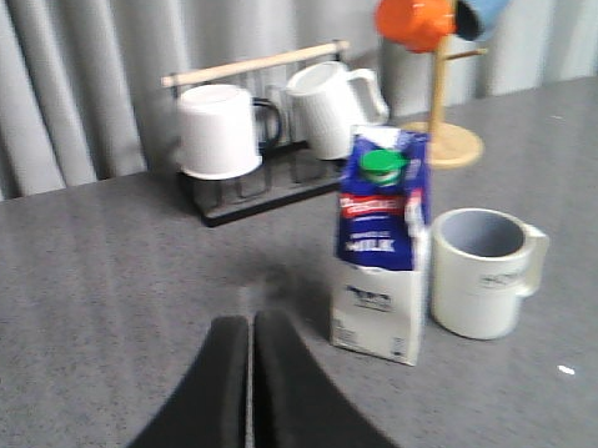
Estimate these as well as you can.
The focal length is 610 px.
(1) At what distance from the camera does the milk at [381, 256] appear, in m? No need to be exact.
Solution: Maybe 0.50 m.
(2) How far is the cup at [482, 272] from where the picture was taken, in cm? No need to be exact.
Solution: Maybe 54 cm.
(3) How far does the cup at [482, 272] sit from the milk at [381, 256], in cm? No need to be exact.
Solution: Roughly 10 cm.
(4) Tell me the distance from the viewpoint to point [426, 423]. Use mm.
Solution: 517 mm or so.
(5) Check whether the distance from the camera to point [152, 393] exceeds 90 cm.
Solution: No
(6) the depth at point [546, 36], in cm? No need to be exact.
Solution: That's 101 cm.
